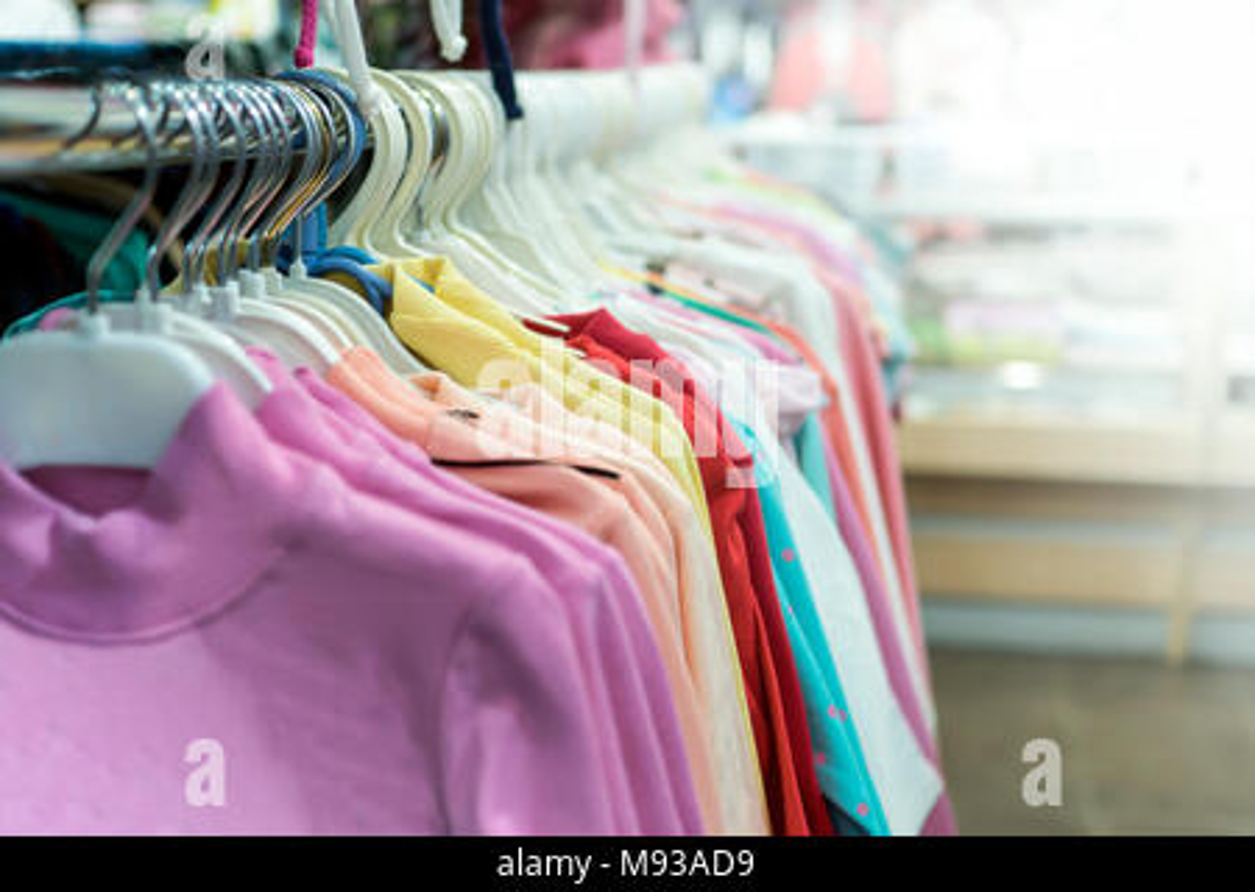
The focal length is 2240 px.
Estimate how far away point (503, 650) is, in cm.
81.5
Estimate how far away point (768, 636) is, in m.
1.055
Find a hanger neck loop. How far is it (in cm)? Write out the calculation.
Location: (138, 199)
Edge pixels: (93, 316), (146, 87)
Size in the image = sqrt((146 - 93)^2 + (316 - 87)^2) = 235 px
Actual size ≈ 9.0 cm
Depth = focal length * actual size / size in the image = 2240 * 9.0 / 235 = 85.8 cm
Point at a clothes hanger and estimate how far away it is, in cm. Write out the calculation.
Location: (165, 235)
Edge pixels: (171, 85), (249, 408)
Size in the image = sqrt((249 - 171)^2 + (408 - 85)^2) = 332 px
Actual size ≈ 13.1 cm
Depth = focal length * actual size / size in the image = 2240 * 13.1 / 332 = 88.4 cm
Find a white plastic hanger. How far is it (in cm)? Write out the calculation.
Location: (249, 291)
Edge pixels: (244, 85), (288, 366)
Size in the image = sqrt((288 - 244)^2 + (366 - 85)^2) = 284 px
Actual size ≈ 12.2 cm
Depth = focal length * actual size / size in the image = 2240 * 12.2 / 284 = 96.2 cm
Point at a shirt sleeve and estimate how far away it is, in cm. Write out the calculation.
Location: (520, 728)
Edge pixels: (497, 592), (536, 832)
Size in the image = sqrt((536 - 497)^2 + (832 - 592)^2) = 243 px
Actual size ≈ 8.9 cm
Depth = focal length * actual size / size in the image = 2240 * 8.9 / 243 = 82.0 cm
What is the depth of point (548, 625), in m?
0.814
